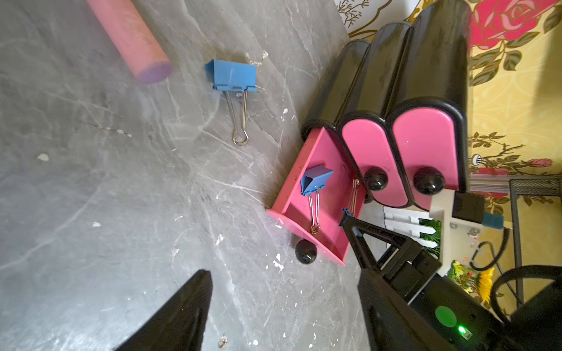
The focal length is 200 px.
If this photo were flipped top to bottom, would the blue binder clip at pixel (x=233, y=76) appear to the left or right of the pink handle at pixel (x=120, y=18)? Return JSON.
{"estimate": "right"}

Would a gripper entering from the left border of the photo reach the pink handle sooner than one entering from the right border? Return JSON.
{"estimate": "yes"}

If depth keying removed only the more distant of the blue binder clip and the pink handle, would the pink handle disappear from the picture? Return JSON.
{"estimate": "no"}

